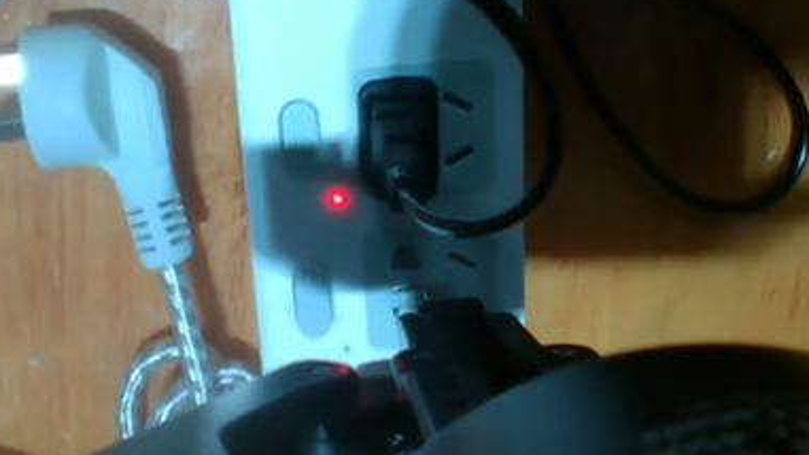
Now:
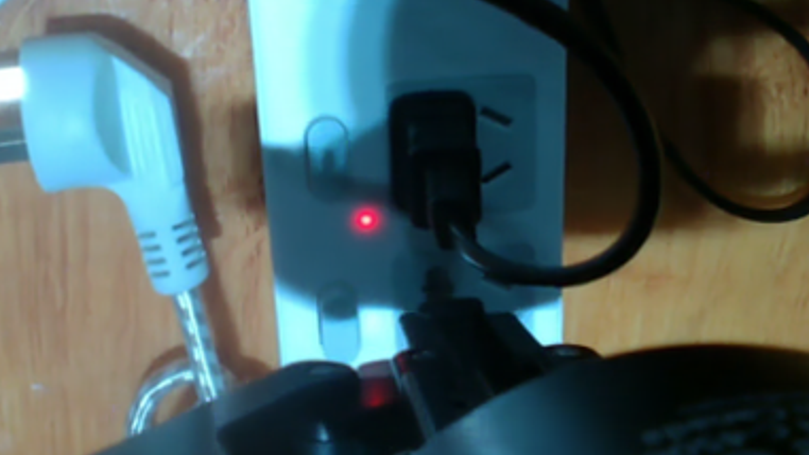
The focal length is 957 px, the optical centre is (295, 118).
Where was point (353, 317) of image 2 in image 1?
[326, 289]
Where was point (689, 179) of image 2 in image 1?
[649, 171]
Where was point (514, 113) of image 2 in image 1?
[474, 99]
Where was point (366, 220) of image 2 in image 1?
[337, 199]
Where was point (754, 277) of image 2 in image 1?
[719, 270]
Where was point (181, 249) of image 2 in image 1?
[166, 226]
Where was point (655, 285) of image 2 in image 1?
[622, 279]
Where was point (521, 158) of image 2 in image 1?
[481, 142]
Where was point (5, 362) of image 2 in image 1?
[6, 338]
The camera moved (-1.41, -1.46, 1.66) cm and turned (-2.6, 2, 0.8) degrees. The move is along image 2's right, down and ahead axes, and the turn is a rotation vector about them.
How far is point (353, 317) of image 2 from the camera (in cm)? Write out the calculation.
Same point in image 1: (326, 289)
Lens distortion: small
With the camera's turn undone = (326, 289) rotated by (2.6, -2, -0.8) degrees = (295, 244)
Disparity in y = 244 - 317 = -73 px
Pixels from centre = 244 - 118 = 126 px
Depth = (focal length × move down - pixels from centre × move ahead) / disparity = (957 × (-1.46) - 126 × 1.66) / (-73) = (-1397.22 - 209.16) / (-73) = -1606.38 / (-73) = 22.0 cm
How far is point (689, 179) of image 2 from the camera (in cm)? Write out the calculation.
Same point in image 1: (649, 171)
Lens distortion: small
With the camera's turn undone = (649, 171) rotated by (2.6, -2, -0.8) degrees = (611, 122)
Disparity in x = 611 - 689 = -78 px
Pixels from centre = 611 - 295 = 316 px
Depth = (focal length × move right - pixels from centre × move ahead) / disparity = (957 × (-1.41) - 316 × 1.66) / (-78) = (-1349.37 - 524.56) / (-78) = -1873.93 / (-78) = 24.0 cm
